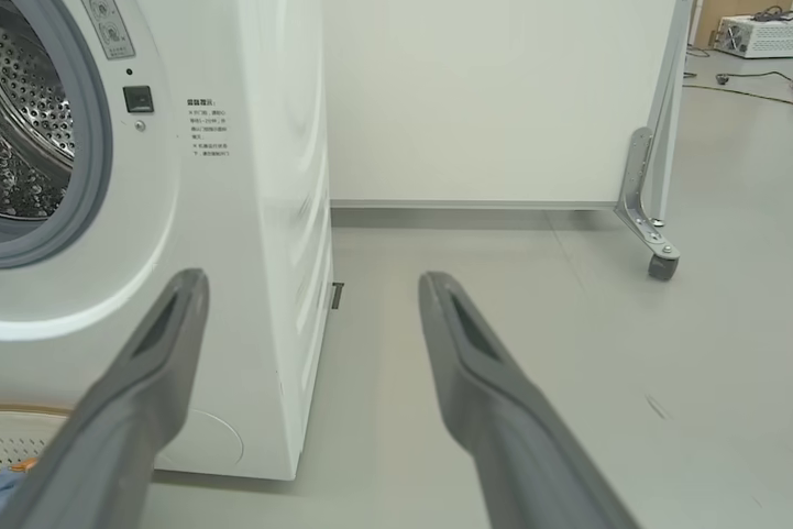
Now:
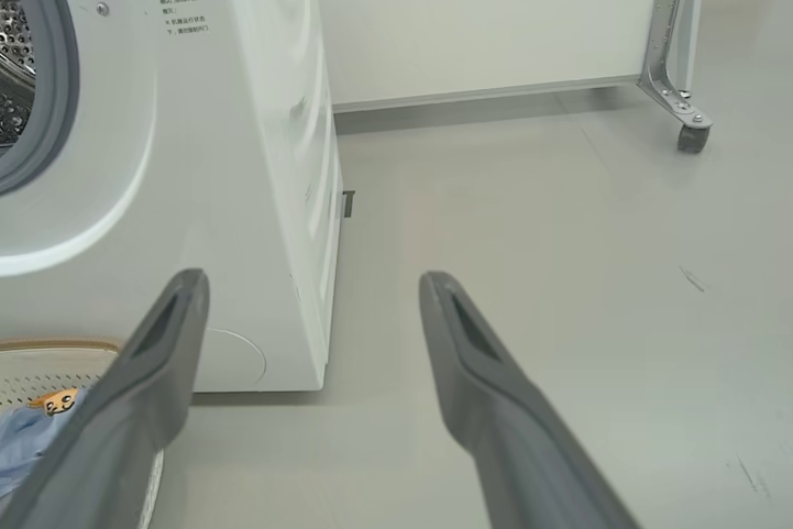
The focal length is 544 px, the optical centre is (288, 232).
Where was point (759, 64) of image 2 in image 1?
[729, 200]
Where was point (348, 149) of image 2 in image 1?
[341, 242]
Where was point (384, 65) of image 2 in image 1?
[381, 169]
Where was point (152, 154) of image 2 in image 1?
[164, 248]
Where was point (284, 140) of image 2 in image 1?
[283, 244]
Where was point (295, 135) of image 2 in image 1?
[293, 239]
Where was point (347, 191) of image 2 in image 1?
[336, 283]
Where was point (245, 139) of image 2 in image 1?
[249, 245]
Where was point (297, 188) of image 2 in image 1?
[290, 287]
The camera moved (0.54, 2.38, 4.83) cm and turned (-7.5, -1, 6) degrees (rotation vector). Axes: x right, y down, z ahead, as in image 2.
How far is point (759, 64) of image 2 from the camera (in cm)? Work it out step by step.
Same point in image 1: (729, 200)
Lens distortion: too large to triangulate
Depth by eye ≈ 106.9 cm
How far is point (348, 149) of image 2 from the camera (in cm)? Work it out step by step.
Same point in image 1: (341, 242)
Lens distortion: small
Corrected for the turn = (341, 242) rotated by (7.5, 1, -6) degrees = (348, 164)
Parallax in y = 164 - 149 = 15 px
Pixels from centre = 164 - 232 = -68 px
Depth = (focal length * move down - pixels from centre * move ahead) / parallax = (544 * 2.38 - (-68) * 4.83) / 15 = (1294.72 - (-328.44)) / 15 = 1623.16 / 15 = 108.2 cm
